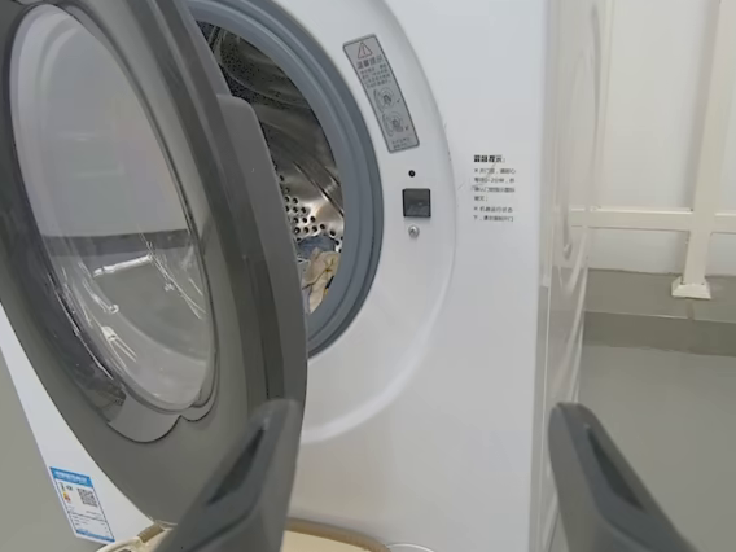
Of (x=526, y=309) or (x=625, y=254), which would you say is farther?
(x=625, y=254)

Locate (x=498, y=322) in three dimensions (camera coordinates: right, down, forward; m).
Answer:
(0.096, 0.034, 0.463)

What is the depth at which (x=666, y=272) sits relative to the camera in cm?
129.0

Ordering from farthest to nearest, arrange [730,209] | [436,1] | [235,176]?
[730,209]
[436,1]
[235,176]

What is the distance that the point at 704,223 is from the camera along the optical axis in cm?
116.6

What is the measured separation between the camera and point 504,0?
38.6 centimetres

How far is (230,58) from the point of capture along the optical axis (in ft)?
1.678

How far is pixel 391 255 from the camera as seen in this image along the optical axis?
1.632 ft

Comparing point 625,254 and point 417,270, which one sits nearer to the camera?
point 417,270

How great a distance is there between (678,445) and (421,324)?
1.978 feet

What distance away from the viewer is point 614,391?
1054mm

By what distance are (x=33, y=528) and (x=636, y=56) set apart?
48.22 inches

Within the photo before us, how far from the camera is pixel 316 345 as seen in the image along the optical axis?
557 mm

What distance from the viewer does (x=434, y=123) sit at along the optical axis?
1.450 feet

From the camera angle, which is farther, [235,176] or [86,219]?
[86,219]

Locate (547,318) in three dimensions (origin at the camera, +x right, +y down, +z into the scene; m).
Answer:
(0.138, 0.032, 0.483)

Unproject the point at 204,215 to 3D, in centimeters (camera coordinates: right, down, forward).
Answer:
(-7.4, -2.7, 29.5)

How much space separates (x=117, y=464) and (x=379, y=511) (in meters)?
0.232

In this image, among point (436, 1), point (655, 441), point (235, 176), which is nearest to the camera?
point (235, 176)

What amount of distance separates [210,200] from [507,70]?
215 millimetres

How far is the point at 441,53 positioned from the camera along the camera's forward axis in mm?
413

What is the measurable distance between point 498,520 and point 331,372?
0.192 m

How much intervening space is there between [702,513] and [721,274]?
69.8 centimetres
